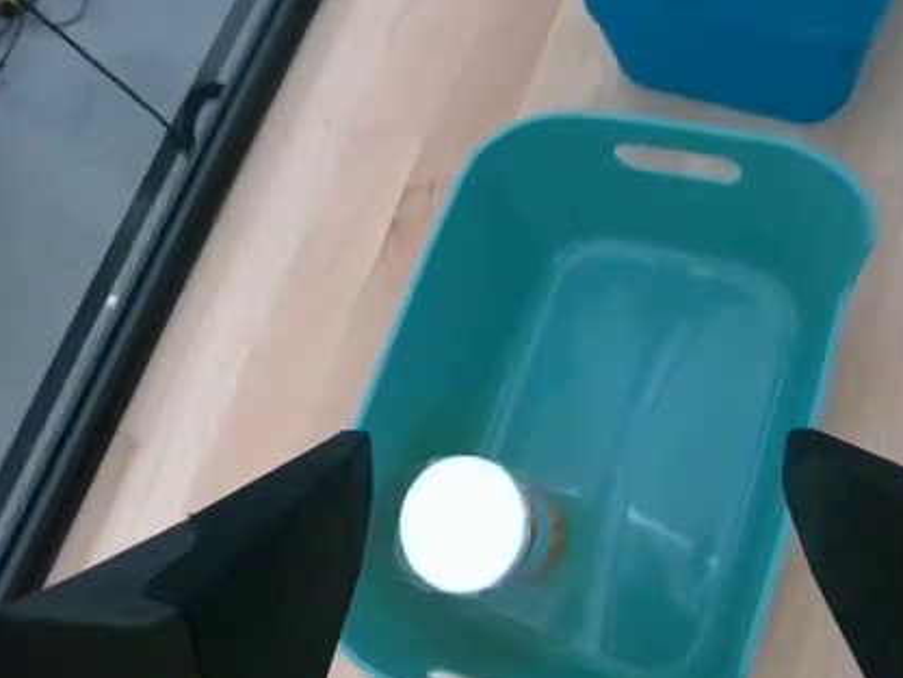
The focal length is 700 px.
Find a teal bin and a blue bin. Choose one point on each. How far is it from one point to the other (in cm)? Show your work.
Teal bin: pixel (611, 347), depth ≈ 30.6 cm
Blue bin: pixel (737, 22), depth ≈ 26.7 cm
Difference in the image plane ≈ 13.2 cm
Depth difference = 30.6 - 26.7 = 3.9 cm
Straight-line distance = sqrt(difference in the image plane^2 + depth difference^2) = sqrt(13.2^2 + 3.9^2) = 13.8 cm
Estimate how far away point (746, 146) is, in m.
0.236
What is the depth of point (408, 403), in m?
0.261
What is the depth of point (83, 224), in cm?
171.6
